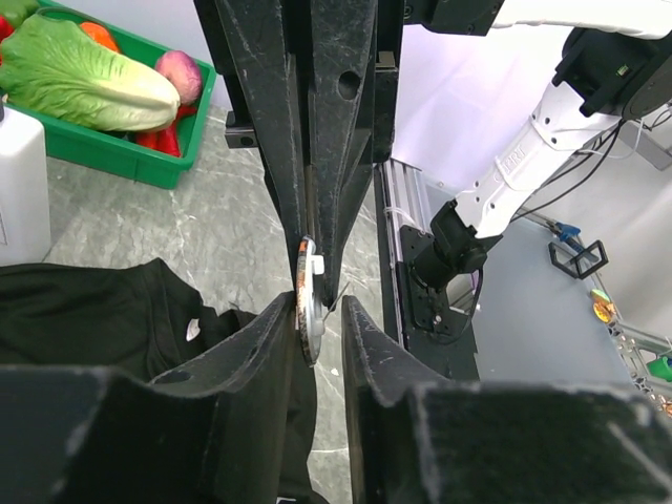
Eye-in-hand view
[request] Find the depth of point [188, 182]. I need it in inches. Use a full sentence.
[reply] Along the camera's viewing axis, point [188, 182] is 21.9 inches out.
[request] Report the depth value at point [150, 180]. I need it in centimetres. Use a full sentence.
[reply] Relative to the camera, point [150, 180] sits at a depth of 51.8 centimetres.
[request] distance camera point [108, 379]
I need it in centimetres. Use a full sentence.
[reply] Looking through the camera, point [108, 379] is about 3.8 centimetres away.
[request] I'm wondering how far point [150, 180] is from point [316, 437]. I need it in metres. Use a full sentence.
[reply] Measured point to point, point [316, 437] and point [150, 180] are 0.368 metres apart.
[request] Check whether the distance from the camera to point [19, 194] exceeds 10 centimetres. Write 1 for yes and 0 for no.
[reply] 1
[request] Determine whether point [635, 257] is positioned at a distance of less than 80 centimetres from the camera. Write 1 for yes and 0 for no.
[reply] 0
